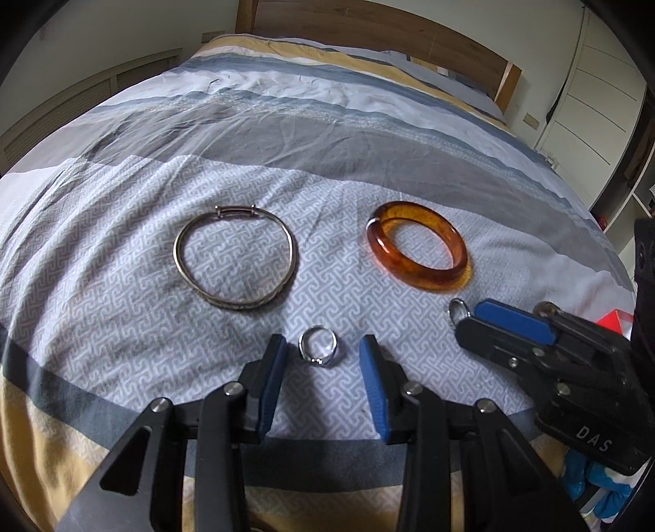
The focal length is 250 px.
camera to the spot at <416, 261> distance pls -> 15.3 centimetres
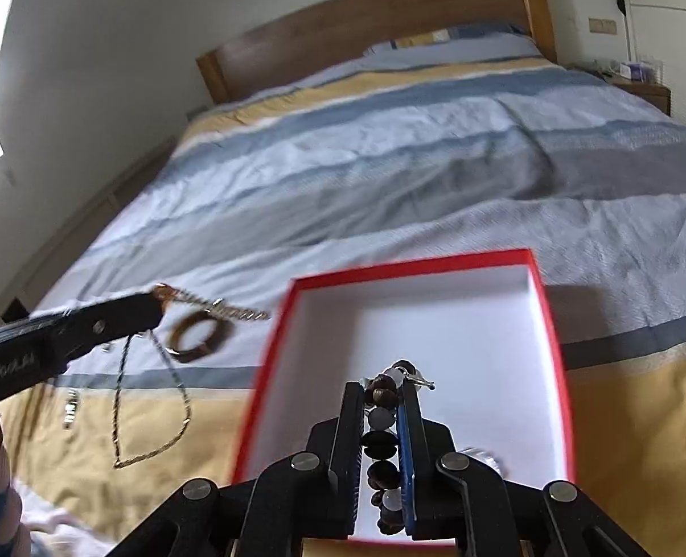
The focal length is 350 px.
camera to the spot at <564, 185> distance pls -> 34.4 centimetres
